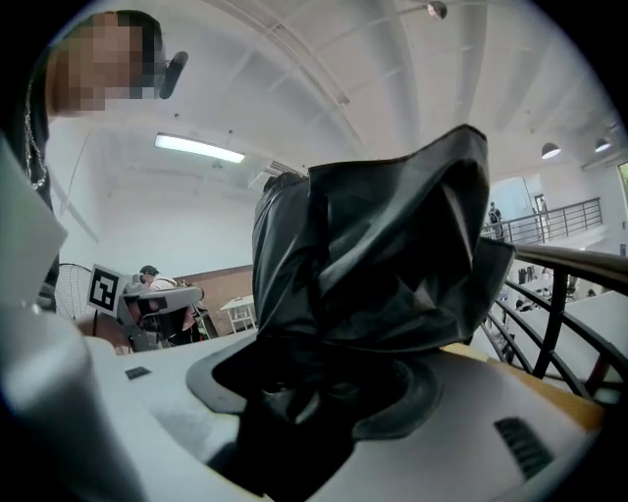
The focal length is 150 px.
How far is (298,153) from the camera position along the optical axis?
263.2 centimetres

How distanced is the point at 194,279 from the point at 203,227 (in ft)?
2.97

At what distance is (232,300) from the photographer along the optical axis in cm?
251.8

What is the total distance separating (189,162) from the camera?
64.95 inches

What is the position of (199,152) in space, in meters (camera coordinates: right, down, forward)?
(-1.357, -1.166, 1.290)

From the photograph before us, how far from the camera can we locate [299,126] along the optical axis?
2.00 meters

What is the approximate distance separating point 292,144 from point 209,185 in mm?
1711

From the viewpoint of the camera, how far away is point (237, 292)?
2.69 m

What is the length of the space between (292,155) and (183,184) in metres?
2.08

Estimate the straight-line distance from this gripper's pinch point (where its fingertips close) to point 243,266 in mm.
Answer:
3150

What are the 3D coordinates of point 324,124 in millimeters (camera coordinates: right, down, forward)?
(157, -2134, 2032)

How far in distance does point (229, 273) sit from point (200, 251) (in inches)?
26.63

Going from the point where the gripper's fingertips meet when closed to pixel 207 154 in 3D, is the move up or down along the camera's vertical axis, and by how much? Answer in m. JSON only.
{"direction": "up", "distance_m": 1.232}

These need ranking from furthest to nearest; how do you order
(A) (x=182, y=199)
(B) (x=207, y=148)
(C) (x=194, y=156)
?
(A) (x=182, y=199) → (C) (x=194, y=156) → (B) (x=207, y=148)

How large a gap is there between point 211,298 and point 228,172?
226.2cm

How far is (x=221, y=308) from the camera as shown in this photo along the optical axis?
93.18 inches

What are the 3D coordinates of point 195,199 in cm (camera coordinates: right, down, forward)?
(-206.8, -90.0, 209.2)

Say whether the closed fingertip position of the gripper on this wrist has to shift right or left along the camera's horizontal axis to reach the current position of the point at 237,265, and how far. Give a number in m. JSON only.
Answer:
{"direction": "left", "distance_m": 1.508}

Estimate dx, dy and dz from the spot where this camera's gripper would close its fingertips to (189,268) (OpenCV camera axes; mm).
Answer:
(-2034, 224, 1887)

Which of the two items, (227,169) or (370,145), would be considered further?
(370,145)

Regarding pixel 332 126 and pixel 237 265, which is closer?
pixel 332 126

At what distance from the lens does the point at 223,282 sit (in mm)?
2480

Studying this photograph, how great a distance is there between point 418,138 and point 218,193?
4.53 m

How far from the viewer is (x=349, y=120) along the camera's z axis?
190.0 cm

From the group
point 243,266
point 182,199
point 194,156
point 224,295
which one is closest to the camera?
point 194,156

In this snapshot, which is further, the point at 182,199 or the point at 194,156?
the point at 182,199

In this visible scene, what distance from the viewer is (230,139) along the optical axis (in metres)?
1.72
